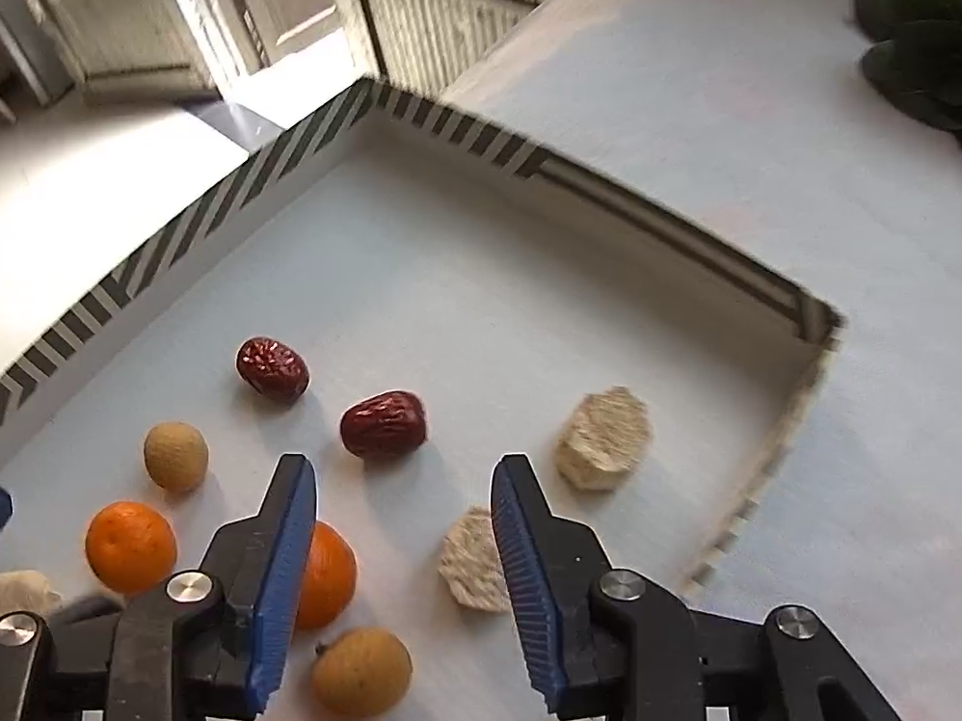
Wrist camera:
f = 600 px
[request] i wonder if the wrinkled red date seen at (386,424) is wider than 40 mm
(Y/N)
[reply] N
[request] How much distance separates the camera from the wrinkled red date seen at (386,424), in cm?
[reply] Close to 18.2 cm.
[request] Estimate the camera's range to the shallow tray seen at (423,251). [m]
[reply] Depth: 0.238 m.
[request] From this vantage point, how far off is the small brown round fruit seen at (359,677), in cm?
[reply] It's roughly 13.5 cm from the lens.
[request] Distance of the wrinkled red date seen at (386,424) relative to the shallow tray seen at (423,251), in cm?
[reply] It's about 8.3 cm.
